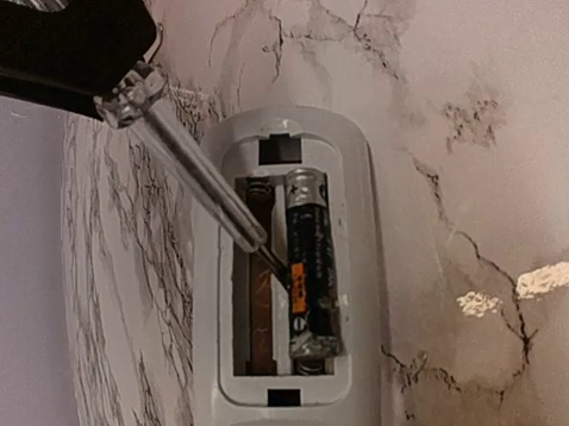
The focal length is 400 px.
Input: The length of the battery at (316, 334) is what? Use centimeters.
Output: 4.6
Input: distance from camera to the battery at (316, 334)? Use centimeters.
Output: 8.0
